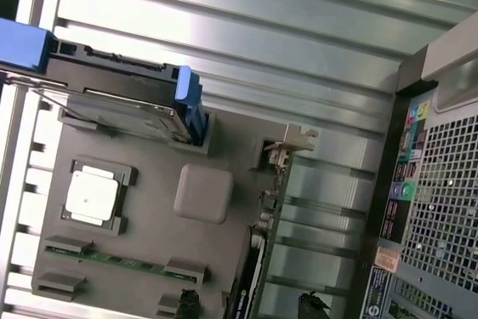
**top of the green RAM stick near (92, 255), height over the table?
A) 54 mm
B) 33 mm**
B

